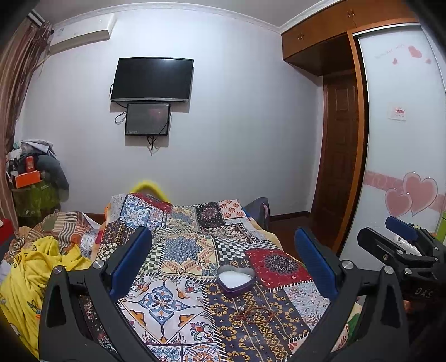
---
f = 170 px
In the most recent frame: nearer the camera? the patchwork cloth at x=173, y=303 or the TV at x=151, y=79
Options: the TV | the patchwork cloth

the patchwork cloth

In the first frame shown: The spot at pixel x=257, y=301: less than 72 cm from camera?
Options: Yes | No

Yes

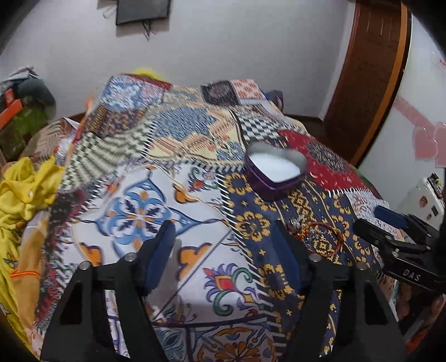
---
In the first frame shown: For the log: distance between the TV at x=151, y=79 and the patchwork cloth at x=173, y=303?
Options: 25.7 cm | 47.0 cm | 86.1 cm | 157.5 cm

157.5 cm

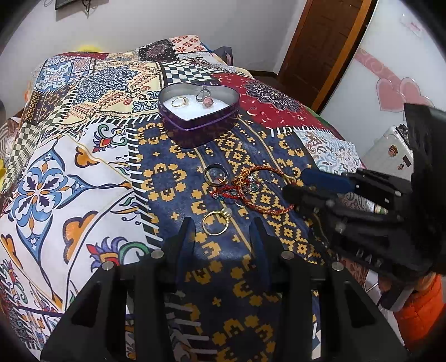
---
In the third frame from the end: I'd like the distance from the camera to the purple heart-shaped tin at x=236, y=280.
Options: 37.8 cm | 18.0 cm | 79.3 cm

37.8 cm

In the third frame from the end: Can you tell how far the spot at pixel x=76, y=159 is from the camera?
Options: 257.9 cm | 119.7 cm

119.7 cm

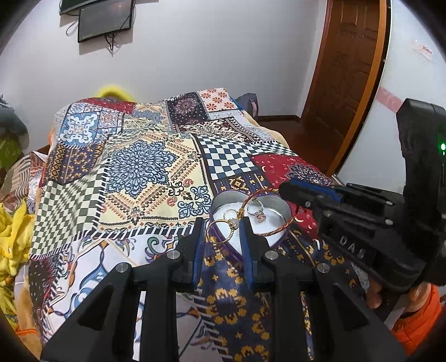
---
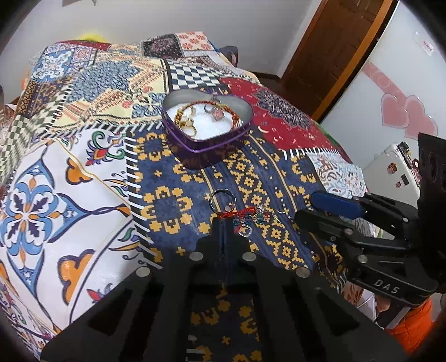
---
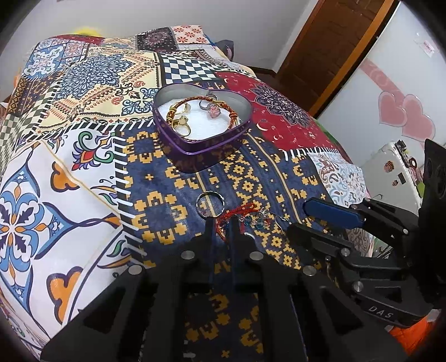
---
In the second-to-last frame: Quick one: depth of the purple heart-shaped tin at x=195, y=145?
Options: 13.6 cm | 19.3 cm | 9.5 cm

13.6 cm

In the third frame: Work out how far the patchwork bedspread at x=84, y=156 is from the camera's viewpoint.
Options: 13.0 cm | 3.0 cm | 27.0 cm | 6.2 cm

13.0 cm

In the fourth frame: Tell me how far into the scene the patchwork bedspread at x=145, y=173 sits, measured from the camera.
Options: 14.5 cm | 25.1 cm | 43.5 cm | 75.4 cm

25.1 cm

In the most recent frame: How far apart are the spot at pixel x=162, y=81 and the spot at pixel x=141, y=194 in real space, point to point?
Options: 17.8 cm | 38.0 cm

17.8 cm

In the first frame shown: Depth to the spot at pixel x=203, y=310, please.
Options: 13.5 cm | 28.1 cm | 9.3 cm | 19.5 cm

28.1 cm

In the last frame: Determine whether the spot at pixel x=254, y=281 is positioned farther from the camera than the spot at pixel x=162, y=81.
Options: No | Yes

No

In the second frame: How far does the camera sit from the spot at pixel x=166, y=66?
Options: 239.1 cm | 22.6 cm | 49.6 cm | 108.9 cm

108.9 cm

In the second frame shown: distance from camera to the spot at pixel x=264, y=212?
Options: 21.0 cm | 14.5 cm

21.0 cm

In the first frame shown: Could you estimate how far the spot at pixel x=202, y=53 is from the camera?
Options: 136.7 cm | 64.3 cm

136.7 cm

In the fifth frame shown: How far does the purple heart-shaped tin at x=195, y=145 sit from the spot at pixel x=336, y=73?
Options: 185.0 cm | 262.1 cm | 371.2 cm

185.0 cm

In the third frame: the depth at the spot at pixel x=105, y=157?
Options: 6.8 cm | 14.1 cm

14.1 cm

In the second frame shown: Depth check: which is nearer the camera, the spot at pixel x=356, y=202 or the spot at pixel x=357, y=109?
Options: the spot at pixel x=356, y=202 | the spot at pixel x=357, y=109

the spot at pixel x=356, y=202

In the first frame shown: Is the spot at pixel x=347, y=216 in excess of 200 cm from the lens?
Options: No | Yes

No

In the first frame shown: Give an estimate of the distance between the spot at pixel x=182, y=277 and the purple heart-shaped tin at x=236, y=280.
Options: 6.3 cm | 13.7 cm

13.7 cm

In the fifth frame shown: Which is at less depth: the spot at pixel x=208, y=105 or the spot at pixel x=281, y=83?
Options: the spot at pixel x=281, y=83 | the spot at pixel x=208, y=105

the spot at pixel x=208, y=105

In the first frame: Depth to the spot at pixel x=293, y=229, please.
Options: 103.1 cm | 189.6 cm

189.6 cm

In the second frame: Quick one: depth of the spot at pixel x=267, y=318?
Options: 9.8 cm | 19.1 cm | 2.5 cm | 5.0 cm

9.8 cm

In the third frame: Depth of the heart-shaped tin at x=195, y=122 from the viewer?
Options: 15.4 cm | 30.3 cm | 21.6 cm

15.4 cm

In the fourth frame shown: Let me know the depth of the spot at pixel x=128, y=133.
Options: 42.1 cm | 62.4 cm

42.1 cm

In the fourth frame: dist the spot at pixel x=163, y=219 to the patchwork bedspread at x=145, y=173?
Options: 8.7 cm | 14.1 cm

8.7 cm

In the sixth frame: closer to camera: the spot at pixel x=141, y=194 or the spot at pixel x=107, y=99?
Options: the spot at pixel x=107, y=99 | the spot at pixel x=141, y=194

the spot at pixel x=141, y=194

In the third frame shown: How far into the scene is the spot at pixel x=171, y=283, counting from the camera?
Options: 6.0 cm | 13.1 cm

6.0 cm

